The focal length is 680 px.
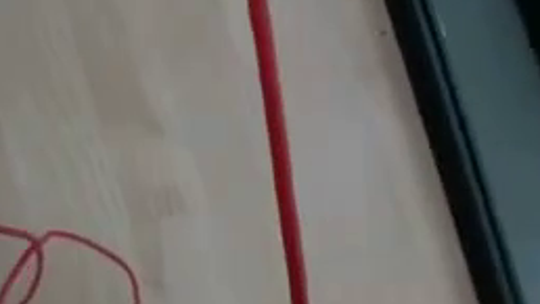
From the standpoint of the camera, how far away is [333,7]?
40.4 cm

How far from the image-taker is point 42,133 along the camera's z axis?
27.5cm

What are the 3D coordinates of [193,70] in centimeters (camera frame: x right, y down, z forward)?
(-3.7, -3.8, 33.1)

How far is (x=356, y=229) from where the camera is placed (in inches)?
14.49

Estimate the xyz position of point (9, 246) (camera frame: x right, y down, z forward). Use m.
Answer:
(-0.100, 0.036, 0.254)

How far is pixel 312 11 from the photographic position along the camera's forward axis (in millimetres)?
392

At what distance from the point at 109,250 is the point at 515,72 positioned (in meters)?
1.893

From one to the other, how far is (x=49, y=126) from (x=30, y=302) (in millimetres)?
72

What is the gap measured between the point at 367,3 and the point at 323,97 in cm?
8.0

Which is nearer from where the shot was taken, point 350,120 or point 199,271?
point 199,271

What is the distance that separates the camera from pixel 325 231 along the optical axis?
1.161 ft

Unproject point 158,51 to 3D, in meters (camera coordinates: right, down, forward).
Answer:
(-0.053, -0.046, 0.321)

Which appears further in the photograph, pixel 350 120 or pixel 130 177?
pixel 350 120

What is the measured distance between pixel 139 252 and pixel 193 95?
3.25 inches

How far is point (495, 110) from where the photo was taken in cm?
188.8

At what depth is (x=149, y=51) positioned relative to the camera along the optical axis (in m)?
0.318

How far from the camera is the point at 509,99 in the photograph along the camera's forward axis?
1.944 m

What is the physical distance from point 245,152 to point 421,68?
0.145 meters

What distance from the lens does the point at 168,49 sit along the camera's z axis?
324 mm

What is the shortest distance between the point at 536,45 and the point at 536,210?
50.5 cm
